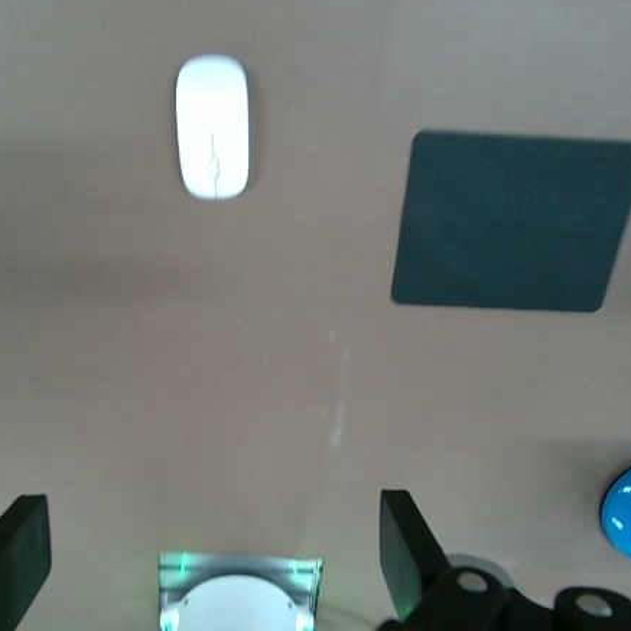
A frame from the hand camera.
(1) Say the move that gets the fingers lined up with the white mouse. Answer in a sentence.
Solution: That's 0.023 m left and 0.192 m up.
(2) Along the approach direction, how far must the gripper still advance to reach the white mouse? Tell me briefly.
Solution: Roughly 0.298 m.
